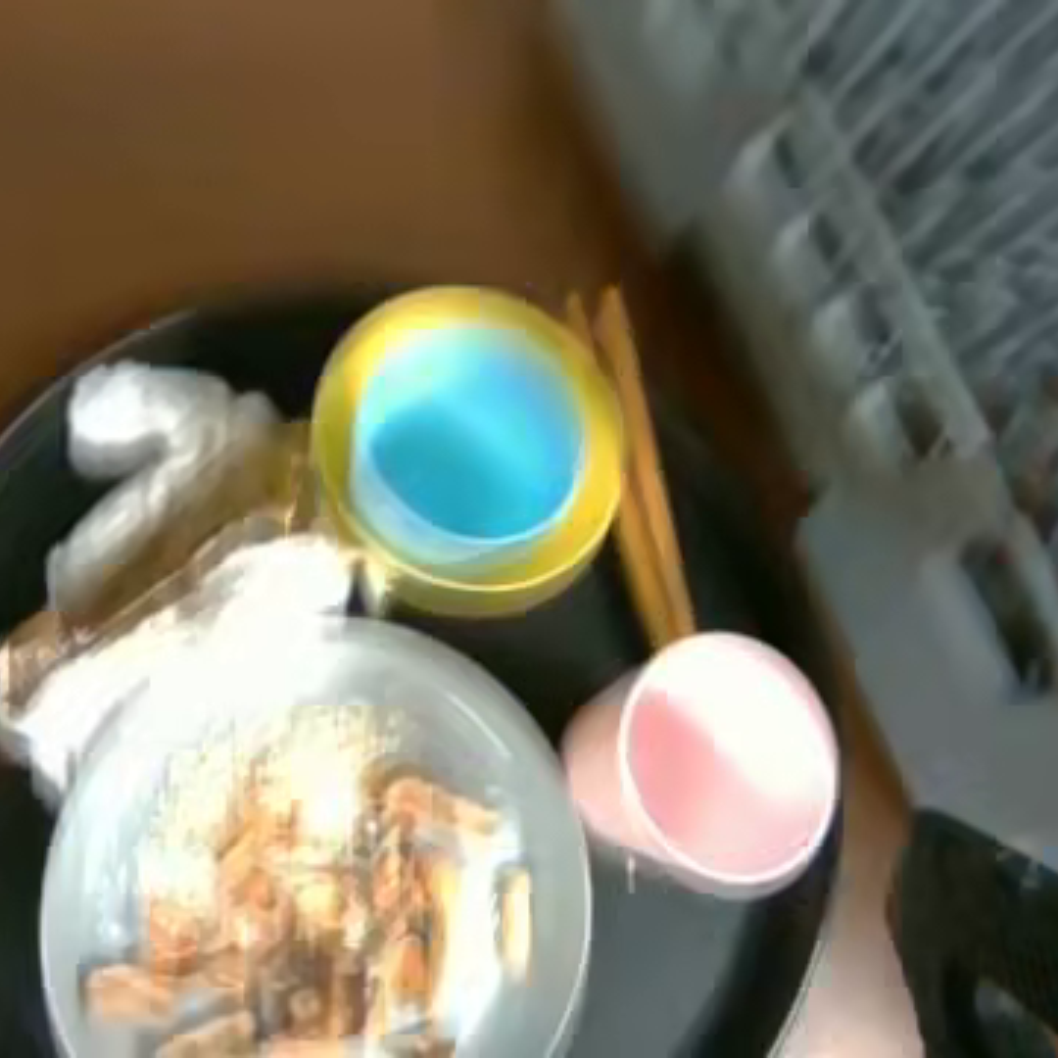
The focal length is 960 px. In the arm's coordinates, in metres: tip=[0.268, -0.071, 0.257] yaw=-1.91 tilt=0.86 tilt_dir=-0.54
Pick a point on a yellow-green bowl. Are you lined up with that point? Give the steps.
Yellow-green bowl: at (480, 592)
Where the gripper would land, going straight down: (258, 894)
Error right in the picture ≈ 0.066 m
Error up in the picture ≈ 0.100 m
Picture right, in the arm's axes = (cos(yaw), sin(yaw)) = (cos(-1.91), sin(-1.91)) = (-0.333, -0.943)
Picture up, in the arm's axes = (-sin(yaw), cos(yaw)) = (0.943, -0.333)
Move = error right × picture right + error up × picture up = 0.066 × (-0.333, -0.943) + 0.100 × (0.943, -0.333) = (0.072, -0.096) m
Goal = tip + move = (0.268, -0.071) + (0.072, -0.096) = (0.340, -0.167) m
Distance to move = √(0.072² + (-0.096)²) = 0.120 m
Lined up (within 0.02 m)? 0.120 ≥ 0.02, so no
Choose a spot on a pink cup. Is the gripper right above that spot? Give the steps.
Pink cup: at (697, 745)
Where the gripper would land, going straight down: (258, 894)
Error right in the picture ≈ 0.149 m
Error up in the picture ≈ 0.052 m
Picture right, in the arm's axes = (cos(yaw), sin(yaw)) = (cos(-1.91), sin(-1.91)) = (-0.333, -0.943)
Picture up, in the arm's axes = (-sin(yaw), cos(yaw)) = (0.943, -0.333)
Move = error right × picture right + error up × picture up = 0.149 × (-0.333, -0.943) + 0.052 × (0.943, -0.333) = (-0.001, -0.158) m
Goal = tip + move = (0.268, -0.071) + (-0.001, -0.158) = (0.267, -0.229) m
Distance to move = √((-0.001)² + (-0.158)²) = 0.158 m
Lined up (within 0.02 m)? 0.158 ≥ 0.02, so no
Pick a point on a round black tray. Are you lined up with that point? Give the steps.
Round black tray: at (697, 959)
Where the gripper would land, going straight down: (258, 894)
Error right in the picture ≈ 0.170 m
Error up in the picture ≈ -0.022 m
Picture right, in the arm's axes = (cos(yaw), sin(yaw)) = (cos(-1.91), sin(-1.91)) = (-0.333, -0.943)
Picture up, in the arm's axes = (-sin(yaw), cos(yaw)) = (0.943, -0.333)
Move = error right × picture right + error up × picture up = 0.170 × (-0.333, -0.943) + (-0.022) × (0.943, -0.333) = (-0.077, -0.153) m
Goal = tip + move = (0.268, -0.071) + (-0.077, -0.153) = (0.191, -0.224) m
Distance to move = √((-0.077)² + (-0.153)²) = 0.171 m
Lined up (within 0.02 m)? 0.171 ≥ 0.02, so no
